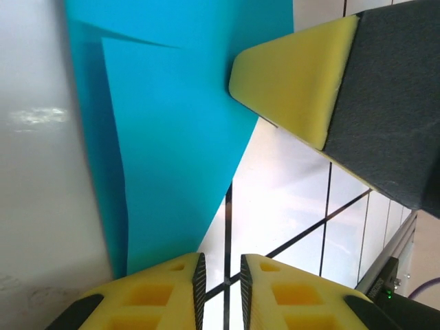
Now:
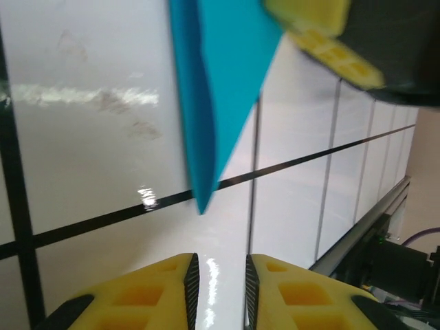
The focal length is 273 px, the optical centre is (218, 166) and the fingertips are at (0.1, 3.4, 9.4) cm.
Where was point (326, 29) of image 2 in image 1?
[309, 143]
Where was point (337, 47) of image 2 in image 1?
[323, 154]
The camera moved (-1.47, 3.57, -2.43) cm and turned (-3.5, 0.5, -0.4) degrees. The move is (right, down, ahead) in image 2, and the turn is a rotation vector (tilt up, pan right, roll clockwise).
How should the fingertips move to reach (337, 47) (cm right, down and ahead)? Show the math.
Match in image 1: (323, 154)
Lens distortion: small
With the camera's turn undone = (323, 154) rotated by (3.5, -0.5, 0.4) degrees = (321, 138)
Shift in y = 138 - 47 = 91 px
Pixels from centre = 138 - 166 = -28 px
Depth = (focal length * move down - pixels from centre * move ahead) / shift = (273 * 3.57 - (-28) * (-2.43)) / 91 = (974.61 - 68.04) / 91 = 906.57 / 91 = 10.0 cm
Right of the camera = (x - centre x) * depth / focal length = (337 - 218) * 10.0 / 273 = 4.4 cm
Down from the camera = (y - centre y) * depth / focal length = (47 - 166) * 10.0 / 273 = -4.4 cm
Offset = (right, down, depth) - fingertips = (4.4, -4.4, 10.0) - (0.1, 3.4, 9.4) = (4.3, -7.8, 0.6) cm
Is that point where the fingertips would close? no
